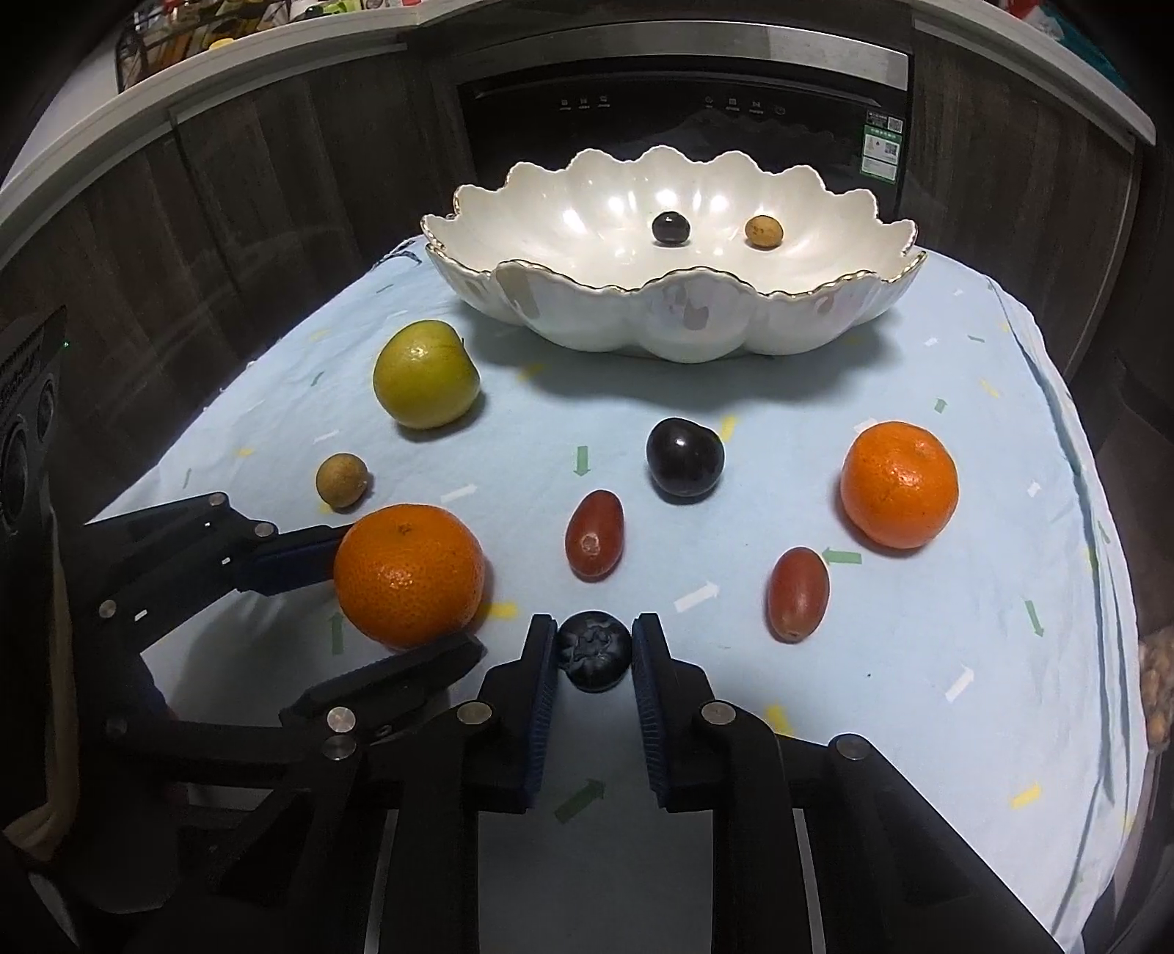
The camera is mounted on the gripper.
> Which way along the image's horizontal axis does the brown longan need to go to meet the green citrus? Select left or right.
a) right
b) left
b)
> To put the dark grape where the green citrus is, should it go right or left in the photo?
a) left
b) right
a)
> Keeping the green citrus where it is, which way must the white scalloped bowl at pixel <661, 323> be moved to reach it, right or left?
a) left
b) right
a)
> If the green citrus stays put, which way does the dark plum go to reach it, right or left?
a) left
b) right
a)
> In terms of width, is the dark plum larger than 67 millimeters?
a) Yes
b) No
b)
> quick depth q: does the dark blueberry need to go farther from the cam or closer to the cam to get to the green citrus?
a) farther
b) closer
a)
